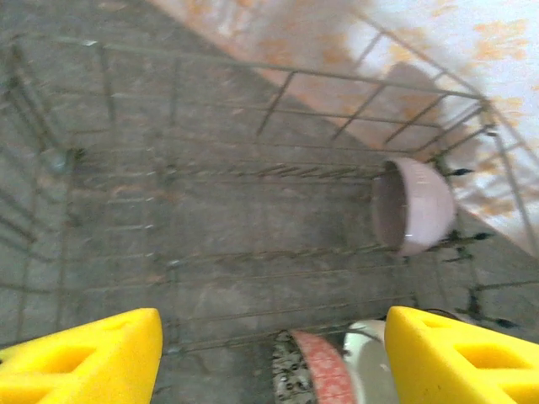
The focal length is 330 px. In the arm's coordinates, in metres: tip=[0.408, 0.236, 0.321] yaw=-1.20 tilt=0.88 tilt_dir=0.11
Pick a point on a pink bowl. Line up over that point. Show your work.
Pink bowl: at (413, 206)
Spot straight below the gripper: (192, 330)
Offset right in the image ≈ 0.192 m
Offset up in the image ≈ 0.114 m
Image right, in the arm's axes = (cos(yaw), sin(yaw)) = (cos(-1.20), sin(-1.20)) = (0.362, -0.932)
Image up, in the arm's axes = (-sin(yaw), cos(yaw)) = (0.932, 0.362)
Move = offset right × image right + offset up × image up = 0.192 × (0.362, -0.932) + 0.114 × (0.932, 0.362) = (0.176, -0.138) m
Goal = tip + move = (0.408, 0.236) + (0.176, -0.138) = (0.584, 0.098) m
Distance to move = √(0.176² + (-0.138)²) = 0.224 m
Lined up before moving (within 0.02 m)? 0.224 ≥ 0.02, so no
